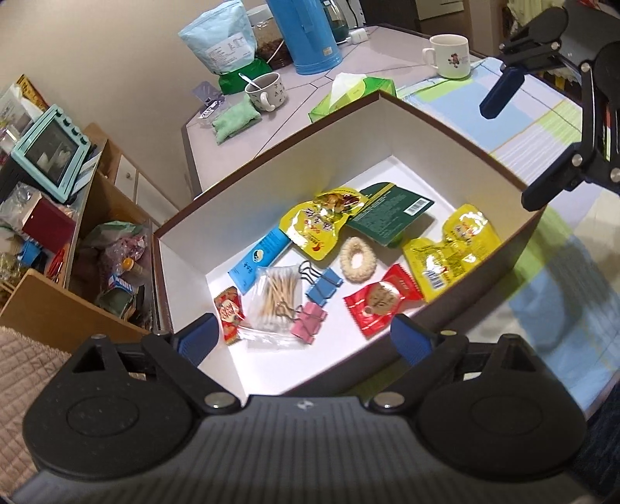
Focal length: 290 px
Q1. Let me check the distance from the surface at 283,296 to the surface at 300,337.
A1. As the crow flies, the surface at 283,296 to the surface at 300,337 is 0.054 metres.

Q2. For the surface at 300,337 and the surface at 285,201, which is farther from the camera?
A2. In this photo, of the surface at 300,337 and the surface at 285,201, the more distant one is the surface at 285,201.

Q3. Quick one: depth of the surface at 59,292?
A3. The camera is separated from the surface at 59,292 by 0.490 metres.

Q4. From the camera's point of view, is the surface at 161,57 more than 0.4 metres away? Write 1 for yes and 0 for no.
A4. 1

